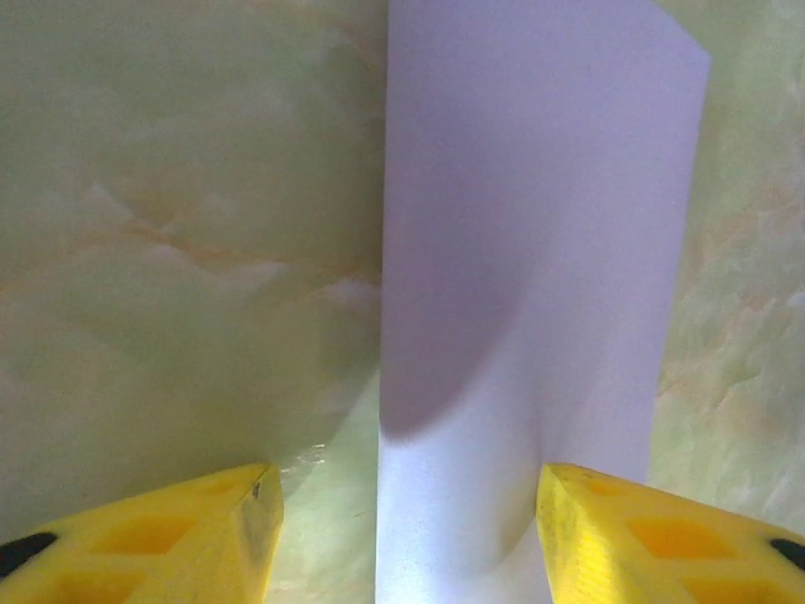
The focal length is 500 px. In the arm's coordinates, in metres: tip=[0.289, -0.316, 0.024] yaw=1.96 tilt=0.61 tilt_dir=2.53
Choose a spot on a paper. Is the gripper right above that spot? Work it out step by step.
Paper: pixel (544, 118)
Going straight down, the gripper lands at: (389, 440)
Offset right in the image ≈ 0.032 m
Offset up in the image ≈ 0.065 m
Image right, in the arm's axes = (cos(yaw), sin(yaw)) = (cos(1.96), sin(1.96)) = (-0.379, 0.925)
Image up, in the arm's axes = (-sin(yaw), cos(yaw)) = (-0.925, -0.379)
Move = offset right · image right + offset up · image up = 0.032 · (-0.379, 0.925) + 0.065 · (-0.925, -0.379) = (-0.072, 0.005) m
Goal = tip + move = (0.289, -0.316) + (-0.072, 0.005) = (0.217, -0.311) m
Length of the move = √((-0.072)² + 0.005²) = 0.072 m
Lined up (within 0.02 m)? 0.072 ≥ 0.02, so no
